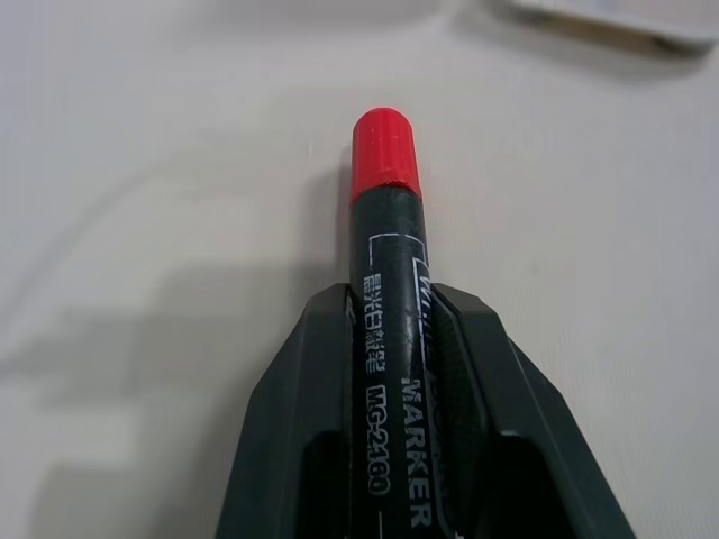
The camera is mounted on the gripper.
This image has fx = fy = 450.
- relative depth point (322, 199) wrt the red marker seen at (389, 336) (inches): 1.6
- relative depth point (291, 146) wrt point (52, 371) (inches): 1.2
- relative depth point (169, 199) wrt point (172, 465) (inches): 1.3
- depth of point (507, 366) (inches): 2.6
- camera depth of point (175, 186) (inches): 4.8
- real distance point (52, 371) to point (172, 465) (inches): 1.5
